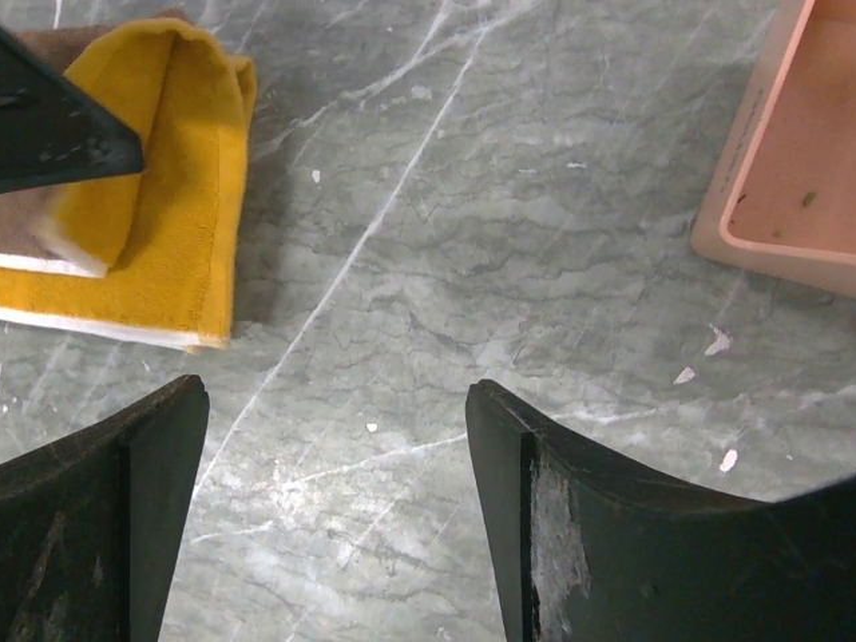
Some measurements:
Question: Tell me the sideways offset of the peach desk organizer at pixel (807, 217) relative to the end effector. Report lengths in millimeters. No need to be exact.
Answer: right: 151 mm

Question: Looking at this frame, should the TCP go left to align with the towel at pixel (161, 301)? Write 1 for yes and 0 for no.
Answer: 1

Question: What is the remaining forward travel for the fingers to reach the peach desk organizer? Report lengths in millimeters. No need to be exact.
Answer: 64 mm

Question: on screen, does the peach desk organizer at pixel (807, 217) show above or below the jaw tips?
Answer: above

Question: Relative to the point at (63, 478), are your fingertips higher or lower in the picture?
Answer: higher

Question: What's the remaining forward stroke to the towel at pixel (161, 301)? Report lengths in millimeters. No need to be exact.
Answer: 83 mm

